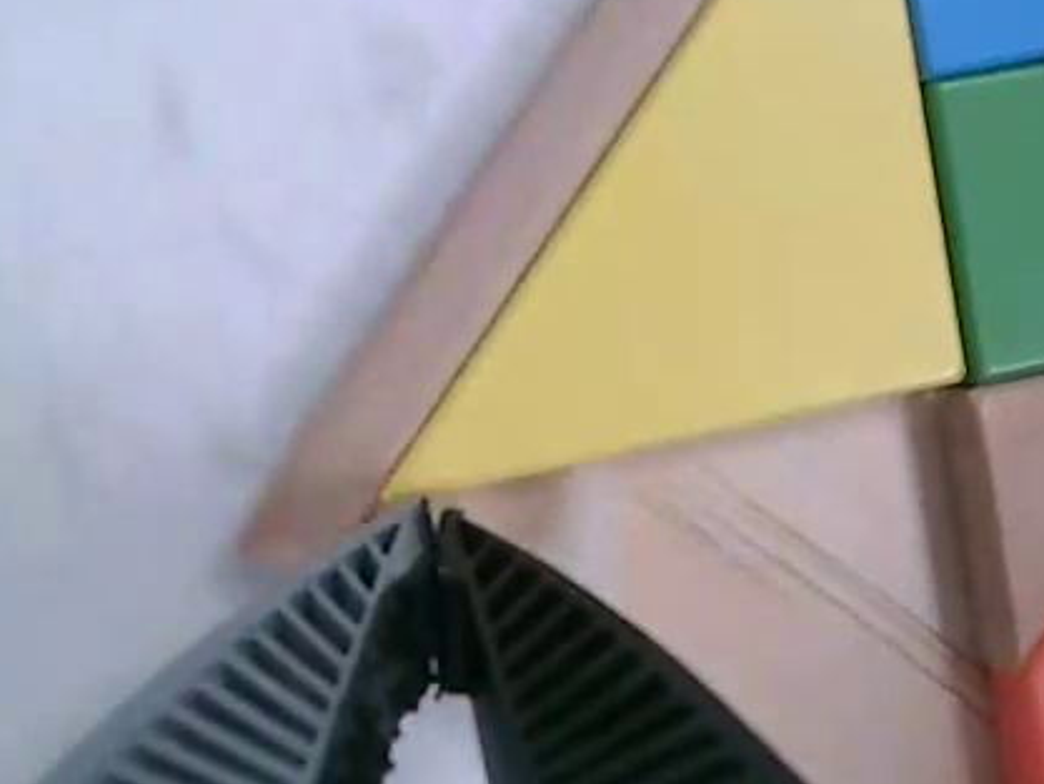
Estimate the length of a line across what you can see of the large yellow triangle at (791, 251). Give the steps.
True span ~ 4.7 cm
Edge pixels: (622, 138), (959, 364)
Span in the image = sqrt((959 - 622)**2 + (364 - 138)**2) = 406 px
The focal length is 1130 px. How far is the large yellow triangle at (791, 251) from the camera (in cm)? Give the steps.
Depth = focal length * true span / span in the image = 1130 * 4.7 / 406 = 13.1 cm
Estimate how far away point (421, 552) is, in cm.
11.8
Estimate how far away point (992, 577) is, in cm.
13.4
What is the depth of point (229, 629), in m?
0.102
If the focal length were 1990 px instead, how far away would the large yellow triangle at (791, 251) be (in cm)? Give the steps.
Depth = focal length * true span / span in the image = 1990 * 4.7 / 406 = 23.0 cm
